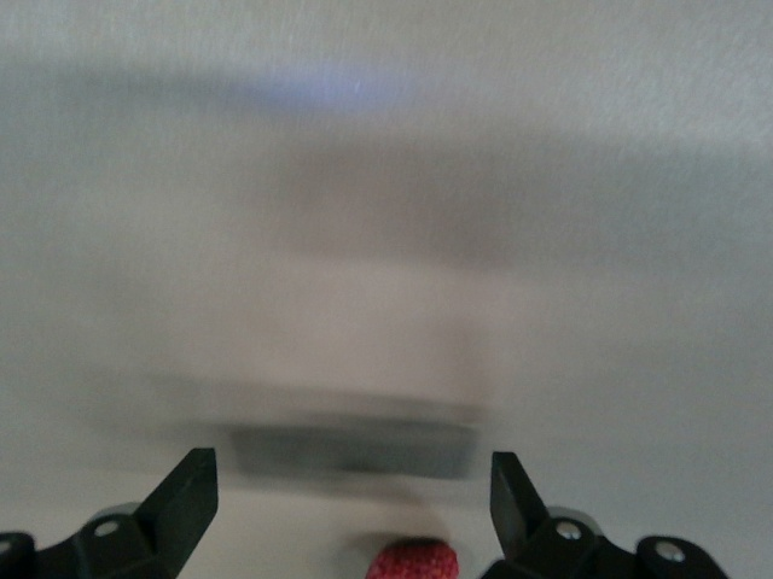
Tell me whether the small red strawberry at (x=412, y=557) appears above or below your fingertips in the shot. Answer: below
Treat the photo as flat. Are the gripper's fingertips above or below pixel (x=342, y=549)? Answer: above
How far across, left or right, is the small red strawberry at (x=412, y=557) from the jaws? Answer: 19 millimeters right
